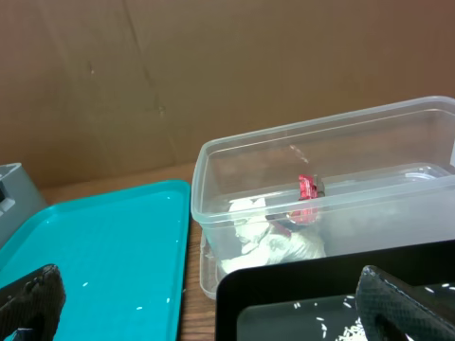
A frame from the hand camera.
<question>How far would the fingers have to move in a straight line to touch the smooth teal tray @ (111, 236)? No need to be exact. Write numbers in words.</question>
<answer>Forty centimetres</answer>
<question>In the end effector's frame, what displacement reaches the black tray @ (269, 295)? No need to be exact. Write numbers in words.</question>
<answer>Six centimetres to the right / sixteen centimetres down / fourteen centimetres forward</answer>
